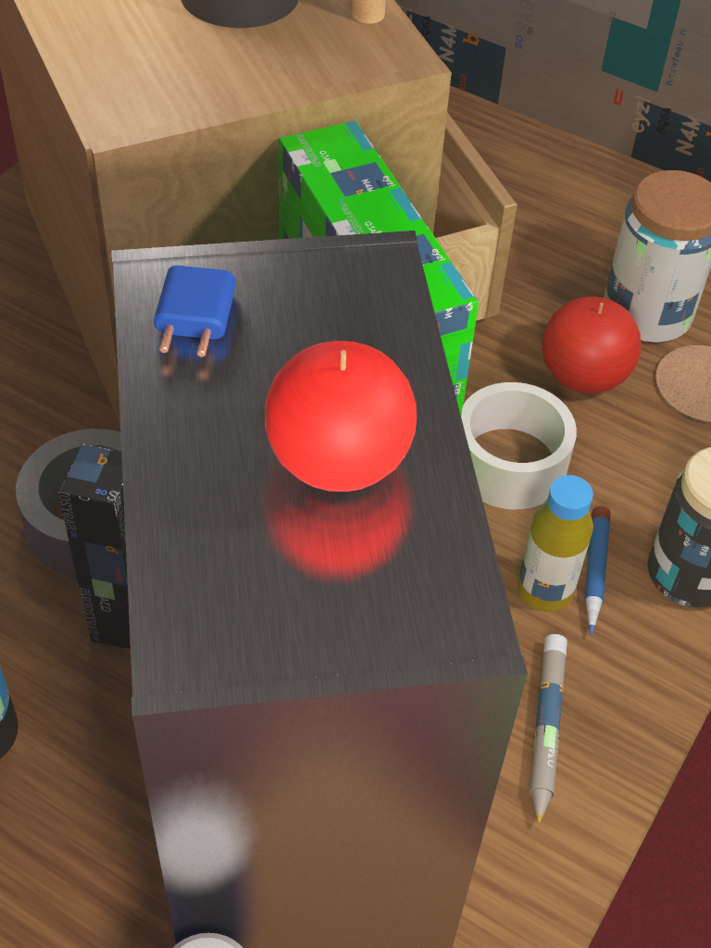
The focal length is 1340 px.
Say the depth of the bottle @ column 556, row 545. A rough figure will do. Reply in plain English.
Maybe 37 inches.
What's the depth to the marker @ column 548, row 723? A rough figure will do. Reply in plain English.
Maybe 37 inches.
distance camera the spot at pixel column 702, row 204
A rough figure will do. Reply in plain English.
Maybe 44 inches.
